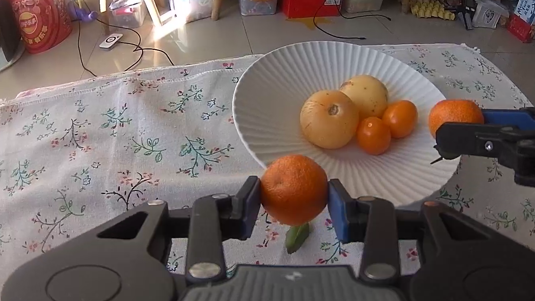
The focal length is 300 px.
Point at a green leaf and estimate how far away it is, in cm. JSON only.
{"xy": [297, 236], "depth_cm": 21.0}
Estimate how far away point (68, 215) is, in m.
0.190
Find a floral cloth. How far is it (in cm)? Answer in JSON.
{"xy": [103, 130], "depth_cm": 26.1}
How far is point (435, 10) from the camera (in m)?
1.331
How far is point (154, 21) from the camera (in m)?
1.005
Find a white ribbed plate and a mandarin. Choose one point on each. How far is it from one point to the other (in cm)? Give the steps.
White ribbed plate: at (263, 90), depth ≈ 27.3 cm
Mandarin: at (293, 189), depth ≈ 14.1 cm
Offset across the image ≈ 6.5 cm
Depth offset = 27.3 - 14.1 = 13.2 cm
Total distance = sqrt(offset across the image^2 + depth offset^2) = sqrt(6.5^2 + 13.2^2) = 14.7 cm
